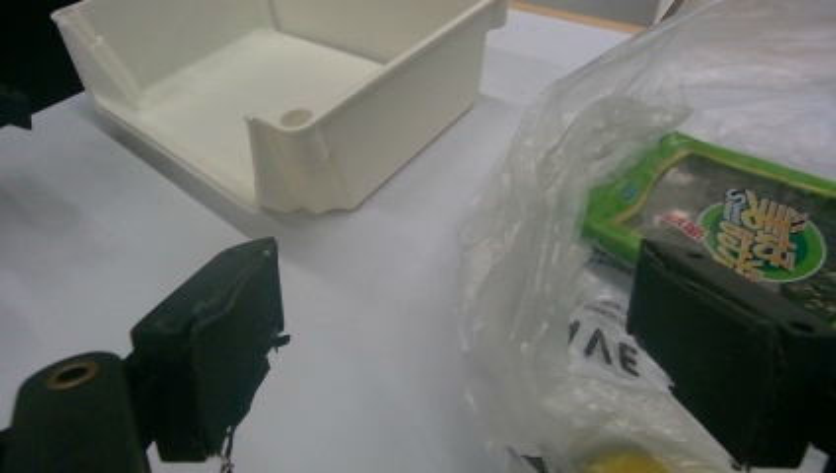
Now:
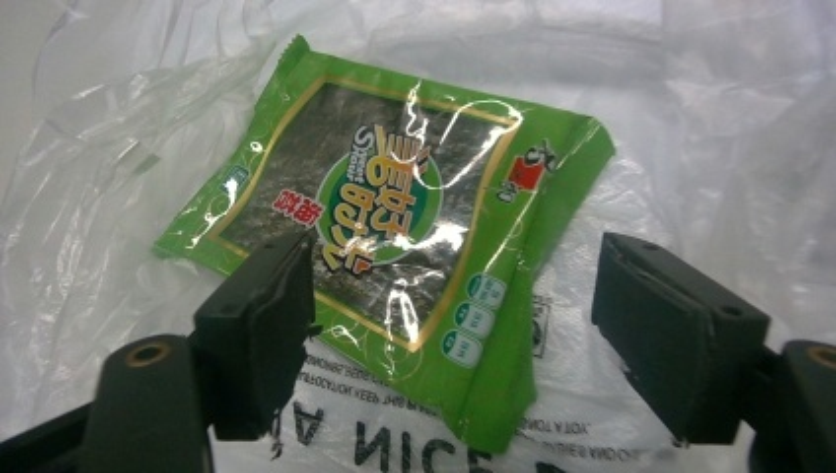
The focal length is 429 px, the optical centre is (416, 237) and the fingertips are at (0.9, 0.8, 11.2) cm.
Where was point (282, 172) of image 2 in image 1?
[665, 200]
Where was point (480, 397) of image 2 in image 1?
out of view
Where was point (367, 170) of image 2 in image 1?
[742, 217]
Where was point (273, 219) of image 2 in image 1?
[665, 226]
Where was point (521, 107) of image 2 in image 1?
out of view
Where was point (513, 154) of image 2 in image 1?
out of view
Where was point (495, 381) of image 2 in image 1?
out of view
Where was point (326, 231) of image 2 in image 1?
[712, 247]
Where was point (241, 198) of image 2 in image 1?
[635, 205]
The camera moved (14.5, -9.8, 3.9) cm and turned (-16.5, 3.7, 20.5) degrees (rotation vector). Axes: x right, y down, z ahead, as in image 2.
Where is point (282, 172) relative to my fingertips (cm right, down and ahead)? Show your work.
In image 1: (665, 200)
Lens distortion: small
With the camera's turn undone = (665, 200) rotated by (16.5, -3.7, -20.5) degrees = (599, -14)
Parallax in x = 599 - 282 = 317 px
Pixels from centre = 599 - 416 = 183 px
Depth = (focal length * move right - pixels from centre * move ahead) / parallax = (429 * 14.5 - 183 * 3.9) / 317 = (6220.5 - 713.7) / 317 = 5506.8 / 317 = 17.4 cm
Right of the camera = (x - centre x) * depth / focal length = (282 - 416) * 17.4 / 429 = -5.4 cm
Down from the camera = (y - centre y) * depth / focal length = (172 - 237) * 17.4 / 429 = -2.6 cm
From the fingertips = (right, down, depth) - fingertips = (-5.4, -2.6, 17.4) - (0.9, 0.8, 11.2) = (-6.3, -3.4, 6.2) cm
Between the fingers? no
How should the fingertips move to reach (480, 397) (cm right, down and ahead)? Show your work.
In image 1: out of view, so can't triangulate
Depth ~ 12.8 cm
Right of the camera = (x - centre x) * depth / focal length = (480 - 416) * 12.8 / 429 = 1.9 cm
Down from the camera = (y - centre y) * depth / focal length = (397 - 237) * 12.8 / 429 = 4.8 cm
From the fingertips = (right, down, depth) - fingertips = (1.9, 4.8, 12.8) - (0.9, 0.8, 11.2) = (1.0, 4.0, 1.6) cm
Between the fingers? no
